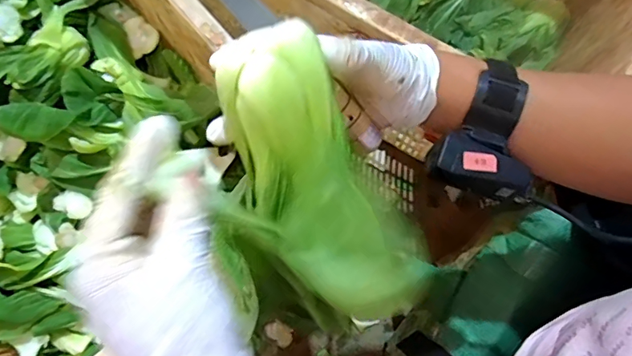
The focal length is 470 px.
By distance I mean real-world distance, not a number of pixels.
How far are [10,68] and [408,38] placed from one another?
460 mm

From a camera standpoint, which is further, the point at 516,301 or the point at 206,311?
the point at 516,301

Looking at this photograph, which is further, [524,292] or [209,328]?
[524,292]

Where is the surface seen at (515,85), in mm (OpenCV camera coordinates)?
(141, -65, 333)

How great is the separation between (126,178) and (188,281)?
60 mm

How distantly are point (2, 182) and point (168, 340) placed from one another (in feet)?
1.949

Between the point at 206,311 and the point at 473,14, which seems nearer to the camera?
the point at 206,311

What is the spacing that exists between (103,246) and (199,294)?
4.8 cm

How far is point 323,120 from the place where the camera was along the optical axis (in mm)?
261

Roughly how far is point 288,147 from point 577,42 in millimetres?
650

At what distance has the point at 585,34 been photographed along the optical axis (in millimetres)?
713

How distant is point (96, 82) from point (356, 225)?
0.475 meters

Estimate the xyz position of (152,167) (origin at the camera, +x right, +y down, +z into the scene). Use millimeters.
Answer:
(-82, -5, 237)

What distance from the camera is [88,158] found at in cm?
60.9

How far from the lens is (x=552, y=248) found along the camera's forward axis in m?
0.492

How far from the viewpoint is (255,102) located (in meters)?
0.256

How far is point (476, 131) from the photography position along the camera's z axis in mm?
342

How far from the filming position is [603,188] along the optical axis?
13.80 inches

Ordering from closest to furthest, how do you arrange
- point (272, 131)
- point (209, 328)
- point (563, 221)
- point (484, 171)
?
1. point (209, 328)
2. point (272, 131)
3. point (484, 171)
4. point (563, 221)

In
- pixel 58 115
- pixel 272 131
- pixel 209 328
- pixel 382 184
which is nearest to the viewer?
pixel 209 328

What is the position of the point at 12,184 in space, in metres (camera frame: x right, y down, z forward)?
(-0.428, 0.008, 0.665)

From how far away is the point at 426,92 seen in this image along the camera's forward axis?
13.22 inches

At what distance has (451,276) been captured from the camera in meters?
0.562
